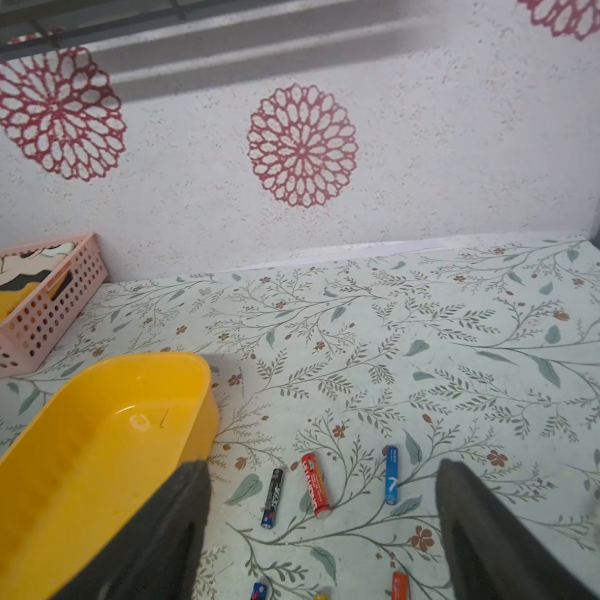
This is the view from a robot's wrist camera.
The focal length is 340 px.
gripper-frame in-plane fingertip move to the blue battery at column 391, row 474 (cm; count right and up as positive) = 5.6, -16.8
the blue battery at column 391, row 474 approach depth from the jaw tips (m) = 0.128
